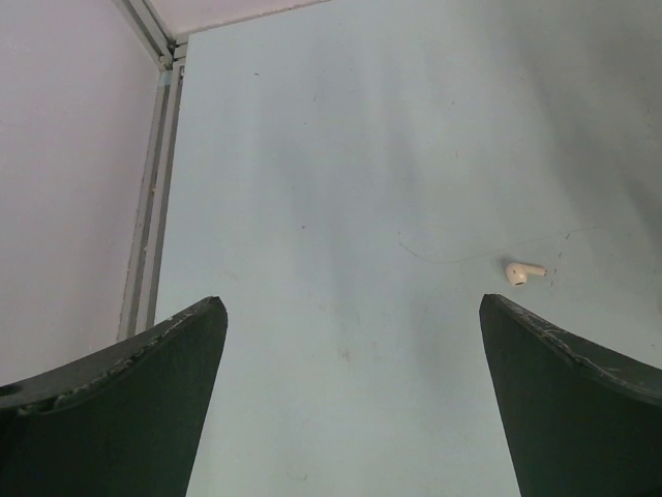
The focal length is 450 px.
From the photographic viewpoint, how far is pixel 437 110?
1.481ft

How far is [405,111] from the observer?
18.12 inches

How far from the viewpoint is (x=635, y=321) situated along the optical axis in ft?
1.033

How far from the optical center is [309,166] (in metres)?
0.455

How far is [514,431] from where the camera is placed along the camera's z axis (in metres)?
0.114

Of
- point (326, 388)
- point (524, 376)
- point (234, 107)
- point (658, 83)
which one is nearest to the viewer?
point (524, 376)

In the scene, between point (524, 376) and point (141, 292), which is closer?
point (524, 376)

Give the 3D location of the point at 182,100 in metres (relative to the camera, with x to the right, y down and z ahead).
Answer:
(-0.181, -0.180, 0.554)

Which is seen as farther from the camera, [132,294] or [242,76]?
[242,76]

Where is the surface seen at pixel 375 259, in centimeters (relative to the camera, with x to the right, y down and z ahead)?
(4.0, 0.9, 38.8)

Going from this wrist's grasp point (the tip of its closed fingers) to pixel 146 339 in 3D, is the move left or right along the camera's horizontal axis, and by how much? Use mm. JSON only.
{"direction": "left", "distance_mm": 50}

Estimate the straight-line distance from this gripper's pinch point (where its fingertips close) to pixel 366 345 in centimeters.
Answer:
21.4

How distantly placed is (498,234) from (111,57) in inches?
18.98

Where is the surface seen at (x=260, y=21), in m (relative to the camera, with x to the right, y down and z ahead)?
(-0.093, -0.301, 0.594)

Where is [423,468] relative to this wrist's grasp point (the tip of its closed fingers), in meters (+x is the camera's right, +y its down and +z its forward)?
(0.058, 0.133, 0.155)

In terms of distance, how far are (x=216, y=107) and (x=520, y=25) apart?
1.178 feet

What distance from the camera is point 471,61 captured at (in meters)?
0.474

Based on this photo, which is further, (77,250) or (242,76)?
(242,76)

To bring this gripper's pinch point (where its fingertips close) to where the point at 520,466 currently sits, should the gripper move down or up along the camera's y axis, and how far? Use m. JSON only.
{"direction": "down", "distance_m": 0.037}

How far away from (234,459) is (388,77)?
1.326 feet

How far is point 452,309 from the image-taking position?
351 mm

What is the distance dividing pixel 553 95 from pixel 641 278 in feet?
0.659

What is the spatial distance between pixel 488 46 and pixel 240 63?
0.298m

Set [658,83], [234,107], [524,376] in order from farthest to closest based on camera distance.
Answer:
[234,107] → [658,83] → [524,376]

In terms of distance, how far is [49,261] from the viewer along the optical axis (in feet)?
1.305

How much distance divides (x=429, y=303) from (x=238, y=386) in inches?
6.65

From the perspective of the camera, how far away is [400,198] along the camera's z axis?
1.348 ft
